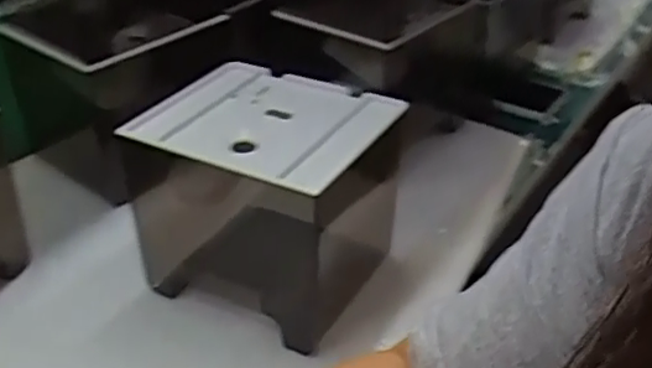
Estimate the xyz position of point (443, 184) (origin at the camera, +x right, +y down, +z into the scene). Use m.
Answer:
(0.111, 0.000, 0.692)

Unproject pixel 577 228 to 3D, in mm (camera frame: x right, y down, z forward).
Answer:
(104, 18, 304)

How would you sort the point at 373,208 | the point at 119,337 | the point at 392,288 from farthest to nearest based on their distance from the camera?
the point at 373,208
the point at 392,288
the point at 119,337

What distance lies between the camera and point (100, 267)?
0.609 metres

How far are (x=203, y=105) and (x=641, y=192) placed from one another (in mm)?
350

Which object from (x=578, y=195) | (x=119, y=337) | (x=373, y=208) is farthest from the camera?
(x=373, y=208)

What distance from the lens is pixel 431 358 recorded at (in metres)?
0.354

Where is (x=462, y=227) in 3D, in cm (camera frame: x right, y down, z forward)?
(12.1, 3.8, 64.9)

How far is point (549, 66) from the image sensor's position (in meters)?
1.013

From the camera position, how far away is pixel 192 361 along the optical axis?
518mm

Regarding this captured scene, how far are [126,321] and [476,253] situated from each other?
0.298 metres

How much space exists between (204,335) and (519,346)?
270 mm

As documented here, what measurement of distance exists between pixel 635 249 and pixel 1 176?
0.561 meters

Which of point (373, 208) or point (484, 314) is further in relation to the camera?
point (373, 208)

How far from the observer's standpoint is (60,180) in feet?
2.332

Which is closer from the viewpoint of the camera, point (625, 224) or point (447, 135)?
point (625, 224)

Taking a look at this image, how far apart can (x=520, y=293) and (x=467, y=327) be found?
36 millimetres

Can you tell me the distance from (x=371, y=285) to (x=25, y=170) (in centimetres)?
35.7

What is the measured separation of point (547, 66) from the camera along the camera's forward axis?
1013mm

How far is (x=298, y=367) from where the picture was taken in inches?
20.46

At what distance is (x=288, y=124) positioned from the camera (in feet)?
1.708

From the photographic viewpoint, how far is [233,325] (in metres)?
0.530
